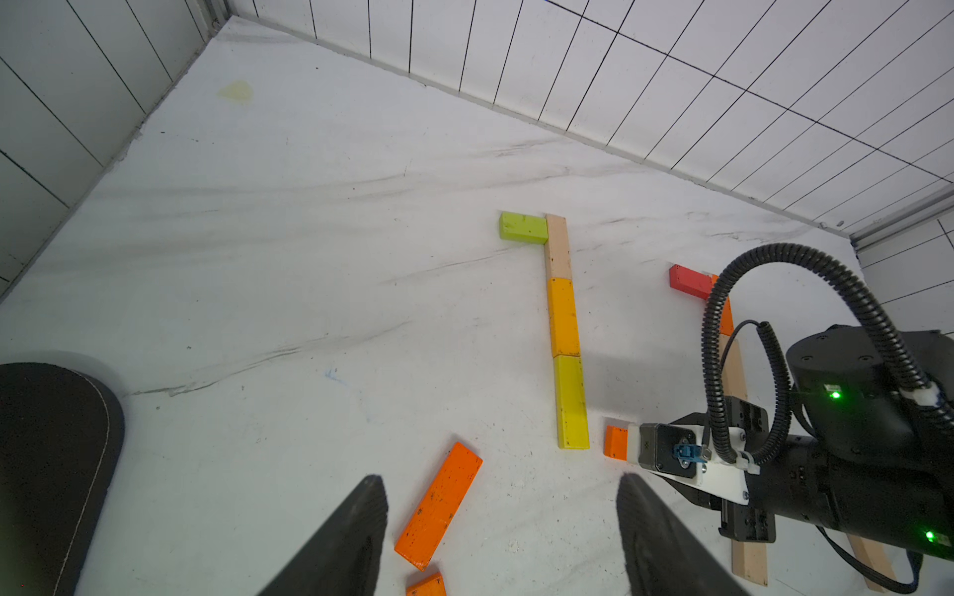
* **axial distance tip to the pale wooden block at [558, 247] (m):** 0.338
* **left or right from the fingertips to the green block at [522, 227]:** right
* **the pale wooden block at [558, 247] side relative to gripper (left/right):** right
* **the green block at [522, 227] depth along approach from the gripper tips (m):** 0.345
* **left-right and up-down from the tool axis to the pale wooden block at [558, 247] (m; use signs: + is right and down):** [0.081, 0.047]
